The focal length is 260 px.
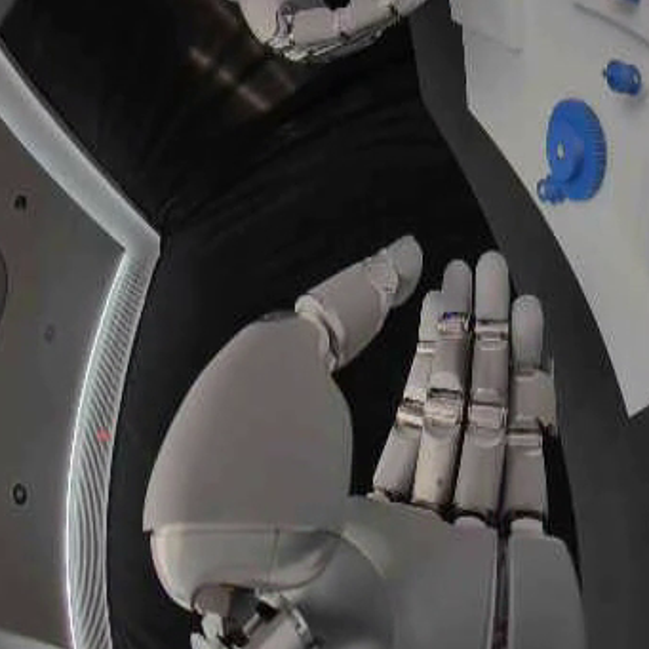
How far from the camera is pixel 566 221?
0.510 feet

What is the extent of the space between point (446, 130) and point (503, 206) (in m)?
0.28

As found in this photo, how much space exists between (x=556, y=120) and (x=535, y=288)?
0.19m

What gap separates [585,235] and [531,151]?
9.3 centimetres

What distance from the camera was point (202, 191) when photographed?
1.37 m

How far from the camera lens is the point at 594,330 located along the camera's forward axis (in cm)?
14.8

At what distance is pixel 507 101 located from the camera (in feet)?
0.65

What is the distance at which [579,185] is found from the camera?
0.12m

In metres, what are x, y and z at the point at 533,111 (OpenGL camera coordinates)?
(0.179, 0.160, -0.158)

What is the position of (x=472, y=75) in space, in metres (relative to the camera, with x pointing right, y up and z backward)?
(0.188, 0.279, -0.260)

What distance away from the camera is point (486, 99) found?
0.25 meters

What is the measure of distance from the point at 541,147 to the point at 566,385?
20.3 cm

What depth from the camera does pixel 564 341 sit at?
20.4 cm

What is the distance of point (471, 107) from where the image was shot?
30.2 centimetres

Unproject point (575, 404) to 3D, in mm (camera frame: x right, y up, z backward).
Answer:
(263, -63, -188)

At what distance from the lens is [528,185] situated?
209mm

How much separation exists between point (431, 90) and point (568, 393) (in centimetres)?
59.5
